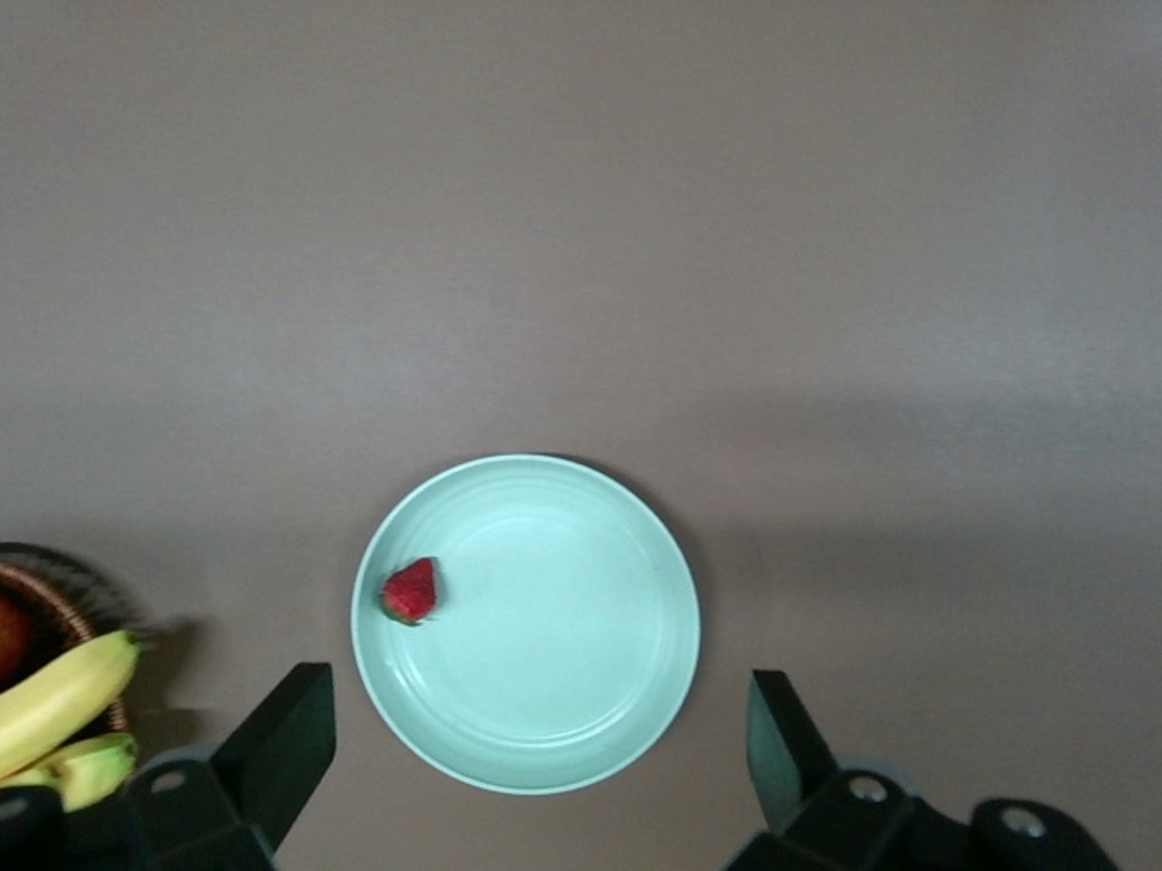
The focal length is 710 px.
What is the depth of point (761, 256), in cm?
40.0
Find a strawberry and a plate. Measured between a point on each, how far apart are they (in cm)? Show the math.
Strawberry: pixel (409, 590), depth ≈ 39.8 cm
Plate: pixel (547, 672), depth ≈ 42.1 cm
Difference in the image plane ≈ 9.4 cm
Depth difference = 42.1 - 39.8 = 2.3 cm
Straight-line distance = sqrt(difference in the image plane^2 + depth difference^2) = sqrt(9.4^2 + 2.3^2) = 9.7 cm
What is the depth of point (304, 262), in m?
0.42
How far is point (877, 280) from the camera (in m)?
0.40
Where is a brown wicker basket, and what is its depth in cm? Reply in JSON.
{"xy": [59, 621], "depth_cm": 41.8}
